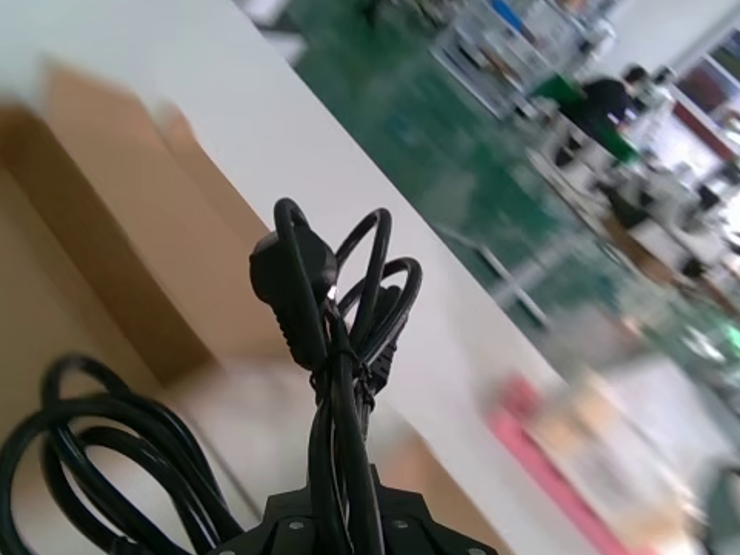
Question: Distance of the spot at pixel (597, 83) from the lens, in meters? Answer in JSON.
Answer: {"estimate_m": 4.93}

Question: Of the spot at pixel (199, 280) and the spot at pixel (456, 116), which has the smaller depth? Answer in JSON.
Answer: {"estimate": "spot at pixel (199, 280)"}

Question: How far from the camera would you say the spot at pixel (356, 220) is, in meters? Answer in JSON.
Answer: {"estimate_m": 0.75}

Question: How far off is the spot at pixel (463, 177) from whoever took this picture, in meters? Answer in JSON.
Answer: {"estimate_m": 3.96}

Question: Between the spot at pixel (345, 102) and the spot at pixel (463, 177), what's the distance, in meters? Answer in JSON.
Answer: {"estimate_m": 0.98}

Question: Depth of the spot at pixel (48, 246) from the viewer, in meters? Answer in JSON.
Answer: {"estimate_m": 0.41}

Question: What depth would a depth sensor at the camera report for the spot at pixel (345, 102), in meters? Answer in JSON.
Answer: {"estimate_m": 3.44}

